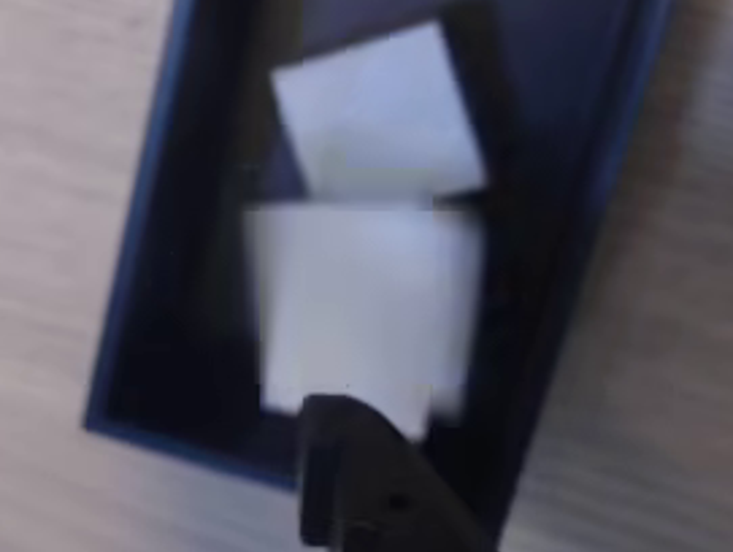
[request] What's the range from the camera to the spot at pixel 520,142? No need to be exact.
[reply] Around 7 in.
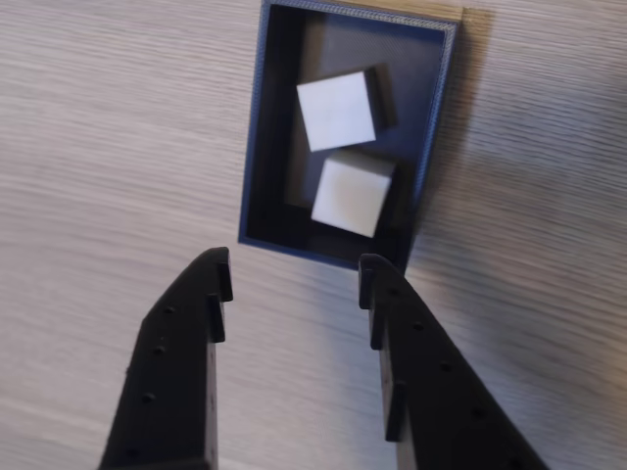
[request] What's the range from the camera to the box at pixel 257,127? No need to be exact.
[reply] Around 6 in.
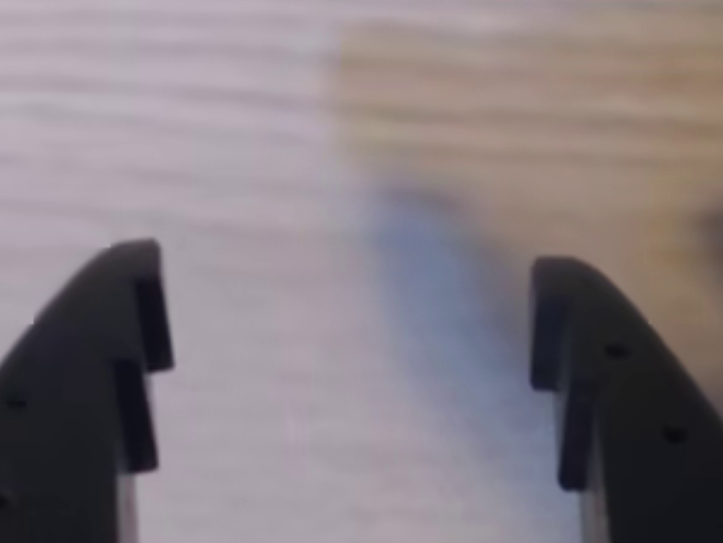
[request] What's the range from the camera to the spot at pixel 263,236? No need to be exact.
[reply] Around 7 in.
